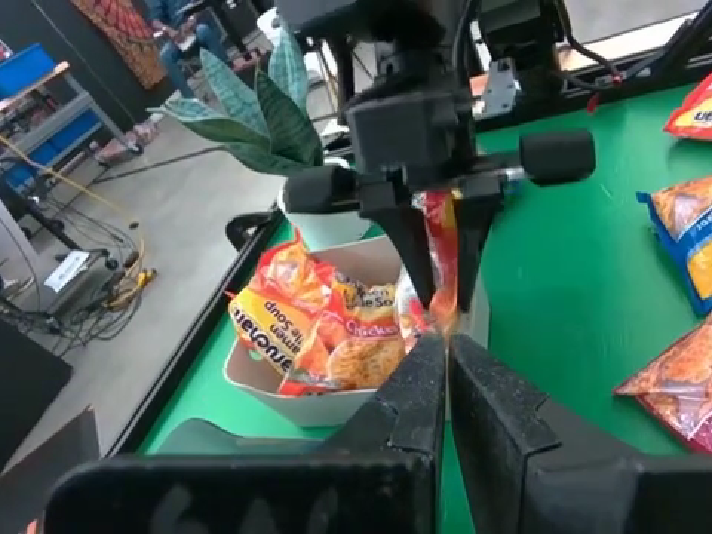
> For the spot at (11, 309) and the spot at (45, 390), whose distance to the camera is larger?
That would be the spot at (11, 309).
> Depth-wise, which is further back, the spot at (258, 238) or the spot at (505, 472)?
The spot at (258, 238), it's more distant.
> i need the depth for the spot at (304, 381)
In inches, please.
Its depth is about 13.4 in.
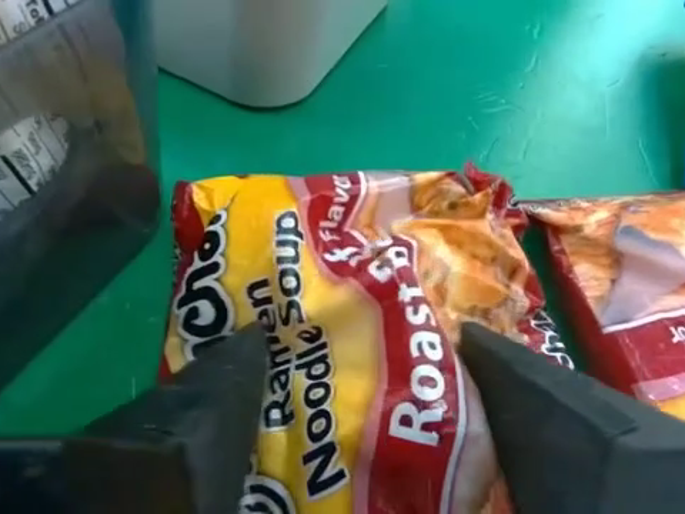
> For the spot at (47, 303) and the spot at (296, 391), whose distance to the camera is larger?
That would be the spot at (47, 303).
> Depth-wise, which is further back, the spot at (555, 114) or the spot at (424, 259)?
The spot at (555, 114), it's more distant.
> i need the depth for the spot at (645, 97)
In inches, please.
Its depth is about 8.8 in.
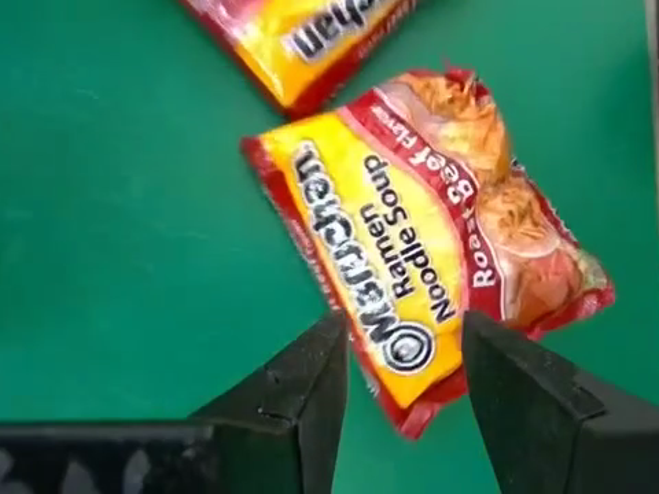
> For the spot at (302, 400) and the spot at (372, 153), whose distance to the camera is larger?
That would be the spot at (372, 153).
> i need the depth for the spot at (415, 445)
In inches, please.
Its depth is about 7.8 in.
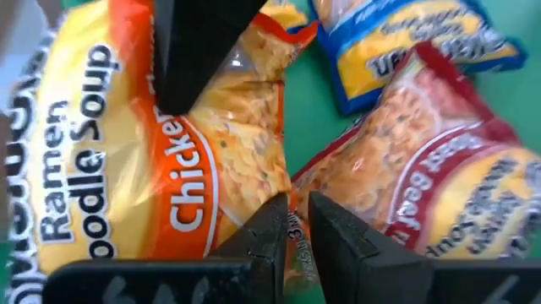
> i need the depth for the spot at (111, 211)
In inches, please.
Its depth is about 3.0 in.
